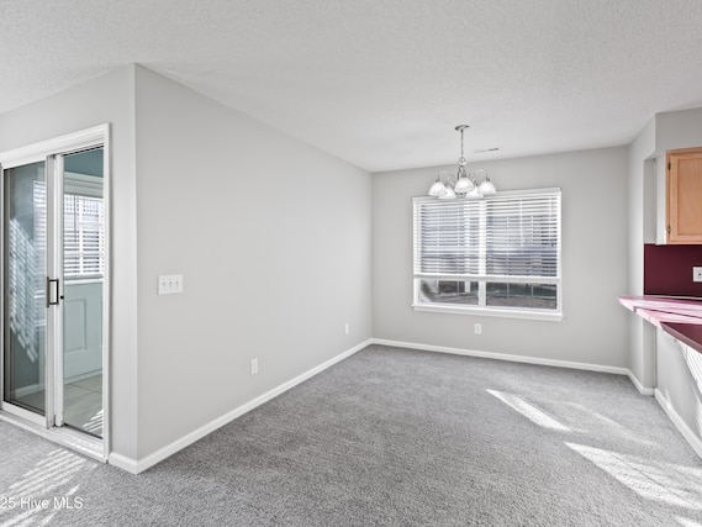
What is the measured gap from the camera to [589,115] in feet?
10.1

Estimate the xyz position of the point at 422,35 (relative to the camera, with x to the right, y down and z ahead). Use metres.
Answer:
(0.39, -1.24, 1.97)

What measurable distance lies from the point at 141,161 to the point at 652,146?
4.04 m

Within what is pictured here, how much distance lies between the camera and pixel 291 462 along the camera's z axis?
2.42 meters

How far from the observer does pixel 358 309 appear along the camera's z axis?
5.11m

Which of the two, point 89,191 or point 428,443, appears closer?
point 428,443

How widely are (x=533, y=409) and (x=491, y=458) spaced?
3.22 feet

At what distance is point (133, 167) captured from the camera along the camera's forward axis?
2.32 metres

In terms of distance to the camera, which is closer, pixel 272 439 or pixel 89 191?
pixel 272 439

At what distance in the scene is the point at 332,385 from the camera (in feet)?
12.4

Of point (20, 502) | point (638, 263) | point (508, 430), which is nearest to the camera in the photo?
point (20, 502)

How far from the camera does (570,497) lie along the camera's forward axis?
6.64ft

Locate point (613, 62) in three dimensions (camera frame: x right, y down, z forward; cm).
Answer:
(164, -126, 221)

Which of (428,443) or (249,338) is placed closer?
(428,443)

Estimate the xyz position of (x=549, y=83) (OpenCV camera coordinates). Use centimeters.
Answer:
(140, -127, 251)

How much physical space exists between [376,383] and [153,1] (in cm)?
347

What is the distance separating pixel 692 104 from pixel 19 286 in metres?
5.73

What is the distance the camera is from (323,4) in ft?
5.66

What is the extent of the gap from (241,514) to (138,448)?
857mm

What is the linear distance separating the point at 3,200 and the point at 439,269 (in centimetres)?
462

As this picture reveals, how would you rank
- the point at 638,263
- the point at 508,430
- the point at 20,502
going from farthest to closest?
the point at 638,263
the point at 508,430
the point at 20,502

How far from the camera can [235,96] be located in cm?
282

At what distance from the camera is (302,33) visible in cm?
197
